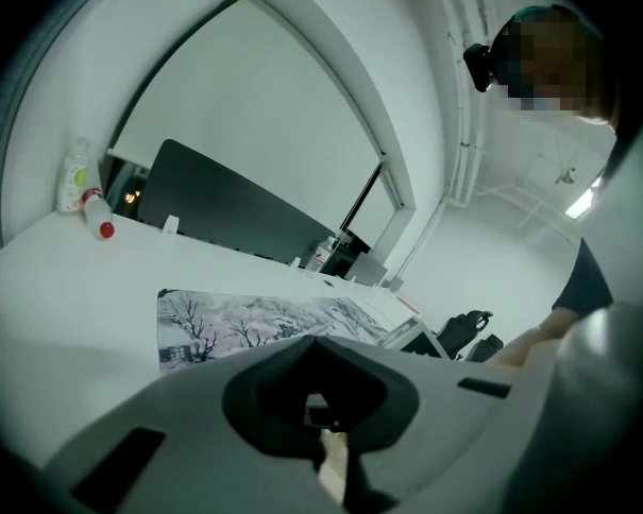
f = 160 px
Compare the spot at pixel x=285, y=191 with the spot at pixel x=369, y=239: which one is closer to the camera?
(A) the spot at pixel x=285, y=191
(B) the spot at pixel x=369, y=239
-> (A) the spot at pixel x=285, y=191
Say whether the spot at pixel x=197, y=176 sits closer to the lens than the spot at pixel x=340, y=320 does.
(A) Yes
(B) No
-> (A) Yes
What's the camera depth reading for the spot at pixel x=311, y=259?
(A) 79.1 centimeters
(B) 50.2 centimeters
(C) 124.9 centimeters
-> (A) 79.1 centimeters
In terms of depth, which comes first from the camera: the spot at pixel x=203, y=356 or the spot at pixel x=451, y=302?
(A) the spot at pixel x=451, y=302
(B) the spot at pixel x=203, y=356
-> (B) the spot at pixel x=203, y=356
